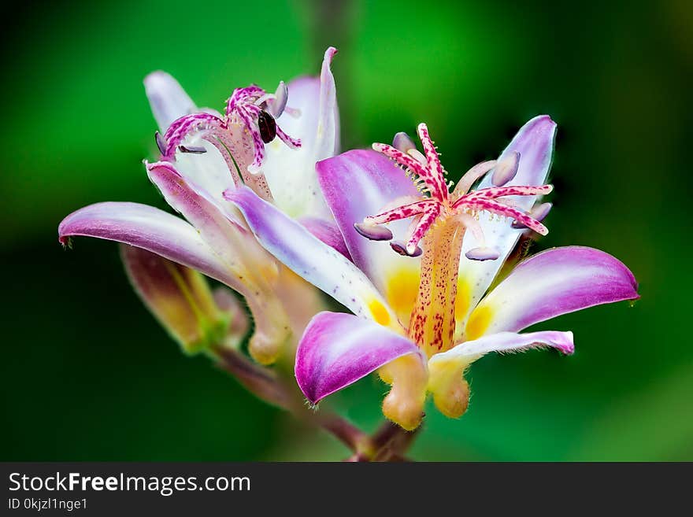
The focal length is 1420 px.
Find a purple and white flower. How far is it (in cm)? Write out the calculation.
Pixel: (431, 270)
Edges: (302, 276), (613, 257)
Apparent span = sqrt((613 - 302)^2 + (276 - 257)^2) = 312 px
Physical span ≈ 2.8 cm
Depth = focal length * physical span / apparent span = 1420 * 2.8 / 312 = 12.7 cm
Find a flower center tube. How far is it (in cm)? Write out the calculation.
Pixel: (438, 288)
Edges: (428, 356), (447, 217)
Apparent span = sqrt((447 - 428)^2 + (356 - 217)^2) = 140 px
Physical span ≈ 1.2 cm
Depth = focal length * physical span / apparent span = 1420 * 1.2 / 140 = 12.2 cm
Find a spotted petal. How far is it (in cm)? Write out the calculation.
Pixel: (502, 230)
Edges: (456, 337), (547, 116)
Apparent span = sqrt((547 - 456)^2 + (337 - 116)^2) = 239 px
Physical span ≈ 2.2 cm
Depth = focal length * physical span / apparent span = 1420 * 2.2 / 239 = 13.1 cm
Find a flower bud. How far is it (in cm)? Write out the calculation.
Pixel: (176, 299)
Edges: (124, 245), (220, 343)
Apparent span = sqrt((220 - 124)^2 + (343 - 245)^2) = 137 px
Physical span ≈ 1.5 cm
Depth = focal length * physical span / apparent span = 1420 * 1.5 / 137 = 15.5 cm
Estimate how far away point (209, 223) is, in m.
0.130
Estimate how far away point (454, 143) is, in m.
0.189
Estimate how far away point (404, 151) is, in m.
0.131
